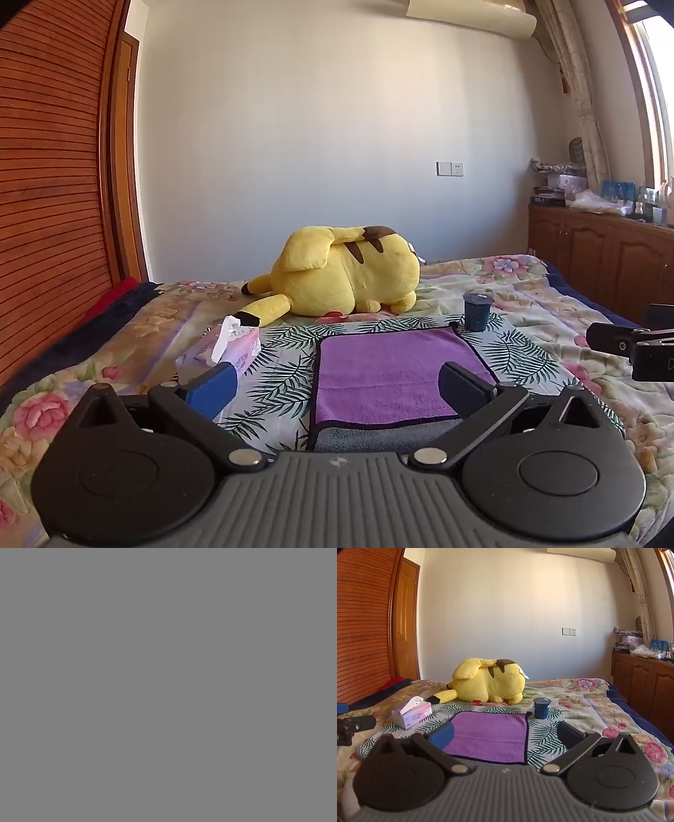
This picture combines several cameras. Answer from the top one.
Q1. I need the width of the yellow plush toy near (340,274). Measure in centimeters. Answer in a sentence.
A1. Measured across, the yellow plush toy near (340,274) comes to 21.3 cm.

Q2. Which is further off, the dark blue cup near (477,311) or the purple towel near (392,370)? Answer in a sentence.
A2. For the dark blue cup near (477,311) versus the purple towel near (392,370), the deeper object is the dark blue cup.

Q3. how long the yellow plush toy near (340,274) is? Measure in centimeters. Answer in a sentence.
A3. At its longest, the yellow plush toy near (340,274) measures roughly 38.2 cm.

Q4. Estimate how far from the lens the yellow plush toy near (340,274) is. Measure in centimeters. Answer in a sentence.
A4. The camera is separated from the yellow plush toy near (340,274) by 76.9 cm.

